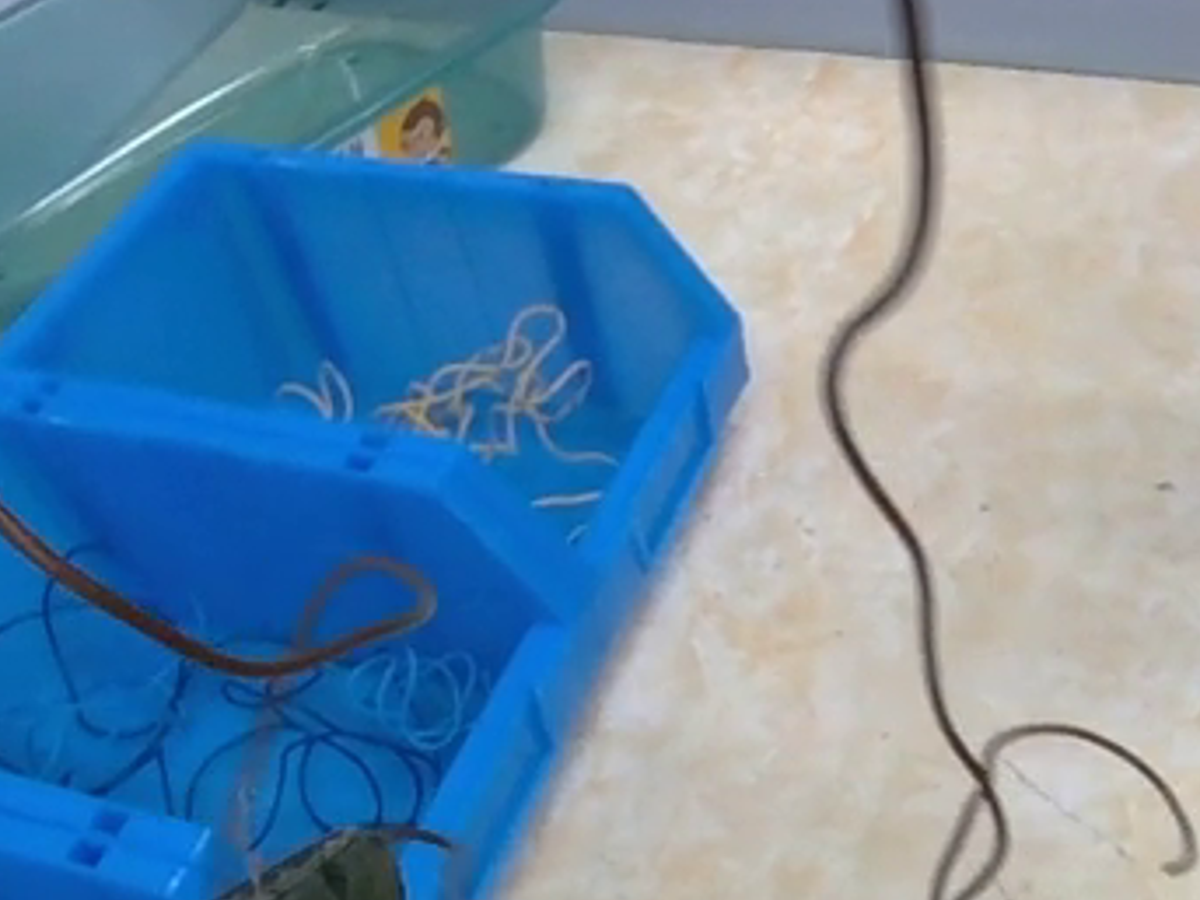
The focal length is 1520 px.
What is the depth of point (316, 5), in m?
0.91
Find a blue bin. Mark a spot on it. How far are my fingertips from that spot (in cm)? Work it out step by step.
Where the fingertips would meet: pixel (825, 874), depth ≈ 14.9 cm
Blue bin: pixel (351, 292), depth ≈ 64.9 cm
Ahead = object depth - fingertip depth = 64.9 - 14.9 = 50.0 cm
Right of the fingertips ≈ -20.4 cm
Down from the fingertips ≈ -18.4 cm
Distance = √(ahead² + right² + down²) = √(50.0² + (-20.4)² + (-18.4)²) = 57.1 cm
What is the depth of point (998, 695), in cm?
54.6
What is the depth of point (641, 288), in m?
0.59
